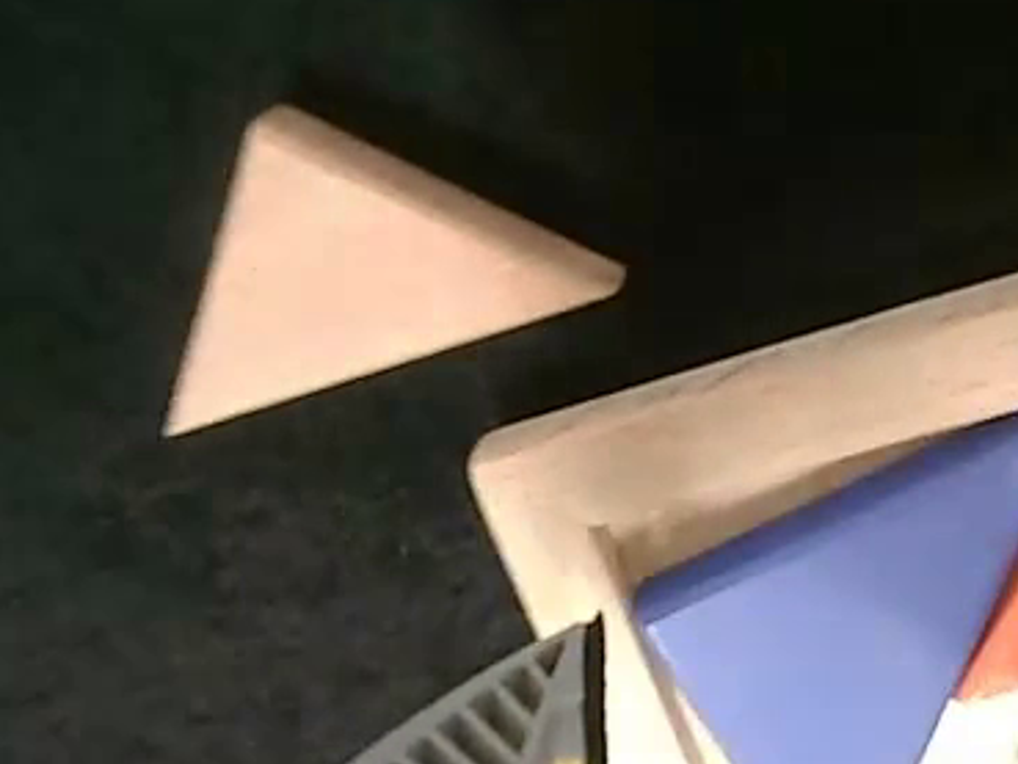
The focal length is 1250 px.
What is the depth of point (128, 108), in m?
0.113
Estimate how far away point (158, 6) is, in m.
0.109
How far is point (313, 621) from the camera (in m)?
0.136
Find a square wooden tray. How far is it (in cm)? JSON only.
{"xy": [920, 354], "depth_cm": 11.3}
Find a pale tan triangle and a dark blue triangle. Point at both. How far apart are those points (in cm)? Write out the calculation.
Pale tan triangle: pixel (343, 271), depth ≈ 11.2 cm
Dark blue triangle: pixel (851, 638), depth ≈ 12.7 cm
Offset across the image ≈ 5.9 cm
Depth offset = 12.7 - 11.2 = 1.5 cm
Total distance = sqrt(offset across the image^2 + depth offset^2) = sqrt(5.9^2 + 1.5^2) = 6.1 cm
